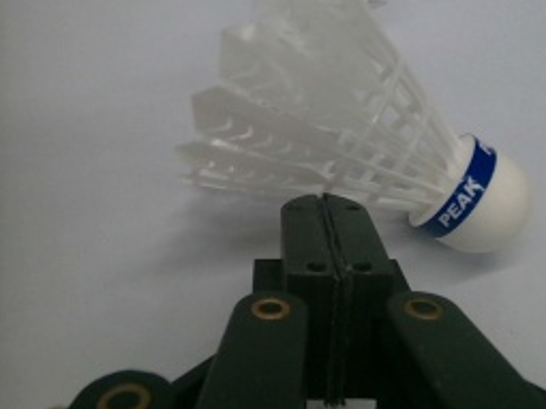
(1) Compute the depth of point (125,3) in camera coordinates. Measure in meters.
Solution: ~0.17 meters
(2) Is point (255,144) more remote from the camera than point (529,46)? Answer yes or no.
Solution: no
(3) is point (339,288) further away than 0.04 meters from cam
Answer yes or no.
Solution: yes
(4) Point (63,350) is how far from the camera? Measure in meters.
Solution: ~0.11 meters
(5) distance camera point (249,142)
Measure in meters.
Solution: ~0.10 meters
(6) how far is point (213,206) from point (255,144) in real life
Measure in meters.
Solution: ~0.03 meters
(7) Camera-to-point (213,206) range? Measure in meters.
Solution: ~0.13 meters
